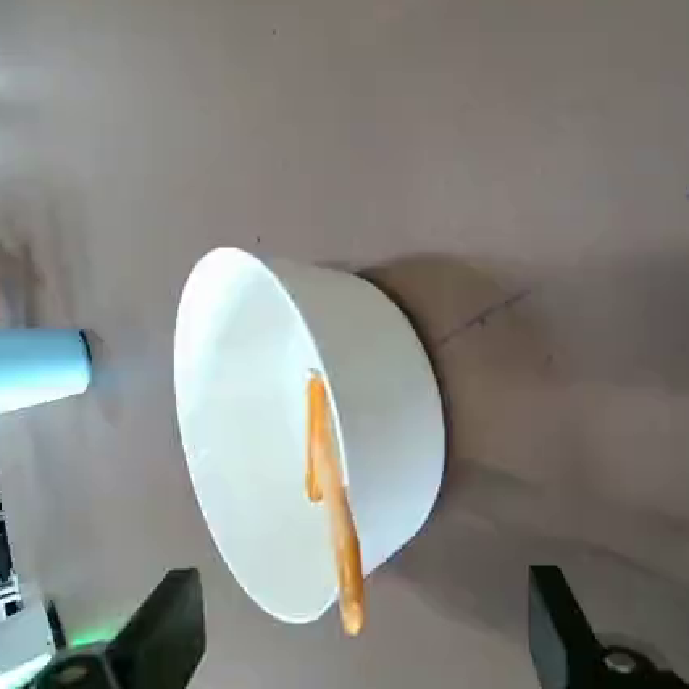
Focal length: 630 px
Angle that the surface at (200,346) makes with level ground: 59°
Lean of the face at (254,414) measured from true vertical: 31°
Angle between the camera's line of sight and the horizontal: 33°
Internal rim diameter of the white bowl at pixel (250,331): 112 millimetres
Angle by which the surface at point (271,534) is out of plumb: 33°
